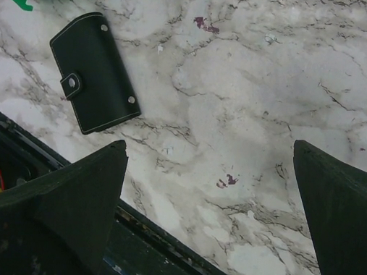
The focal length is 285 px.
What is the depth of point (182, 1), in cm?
23.6
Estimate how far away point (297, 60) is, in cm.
20.3
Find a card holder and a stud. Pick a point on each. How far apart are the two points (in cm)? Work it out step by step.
Card holder: at (95, 74), depth ≈ 26.7 cm
Stud: at (71, 83), depth ≈ 27.7 cm
Gap across the image ≈ 2.9 cm
Depth gap = 27.7 − 26.7 = 1.0 cm
Total distance = √(gap across the image² + depth gap²) = √(2.9² + 1.0²) = 3.1 cm
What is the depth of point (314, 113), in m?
0.204
